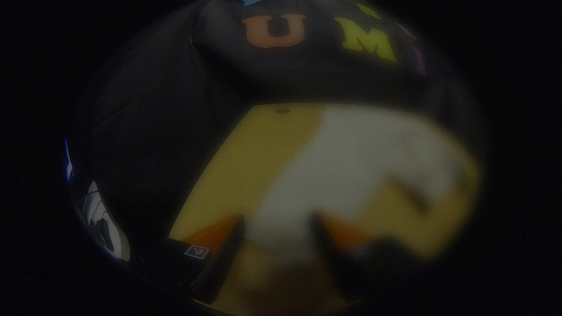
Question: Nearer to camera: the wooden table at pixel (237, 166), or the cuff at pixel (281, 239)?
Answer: cuff

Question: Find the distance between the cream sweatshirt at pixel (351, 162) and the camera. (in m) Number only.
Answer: 0.207

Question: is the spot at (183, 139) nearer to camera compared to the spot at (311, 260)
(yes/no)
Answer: No

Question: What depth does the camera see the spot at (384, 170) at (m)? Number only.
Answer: 0.176

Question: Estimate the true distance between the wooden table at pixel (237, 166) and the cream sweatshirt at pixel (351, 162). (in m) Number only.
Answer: 0.187

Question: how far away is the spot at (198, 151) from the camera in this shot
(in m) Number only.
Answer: 0.566

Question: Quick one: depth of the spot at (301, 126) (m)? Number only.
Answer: 0.352

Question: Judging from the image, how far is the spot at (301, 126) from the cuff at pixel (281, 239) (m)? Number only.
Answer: 0.306

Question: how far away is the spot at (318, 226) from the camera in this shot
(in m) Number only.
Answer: 0.116

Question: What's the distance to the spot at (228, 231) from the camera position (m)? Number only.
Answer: 0.100

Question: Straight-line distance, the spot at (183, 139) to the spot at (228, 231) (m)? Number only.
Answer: 0.560

